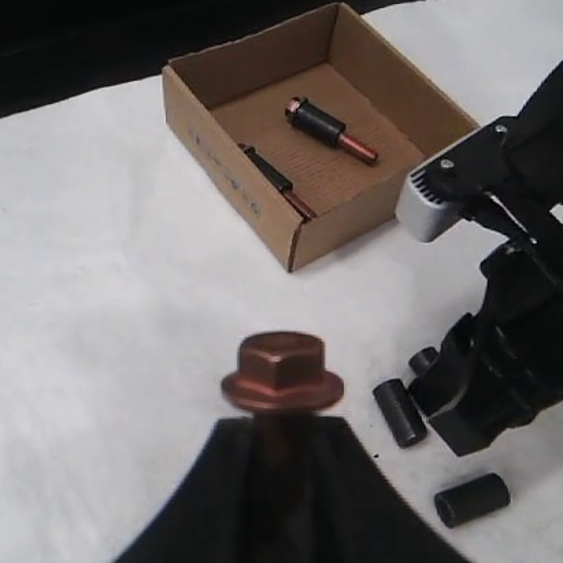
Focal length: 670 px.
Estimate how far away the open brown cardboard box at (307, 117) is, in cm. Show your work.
Real span: about 15.1 cm
Endpoints: (219, 192), (392, 46)
Span in the image = sqrt((392 - 219)^2 + (192 - 46)^2) = 226 px
Distance from the camera = focal length * real span / span in the image = 670 * 15.1 / 226 = 44.8 cm
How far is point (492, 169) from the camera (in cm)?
24.9
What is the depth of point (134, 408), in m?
0.357
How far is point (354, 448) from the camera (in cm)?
10.2
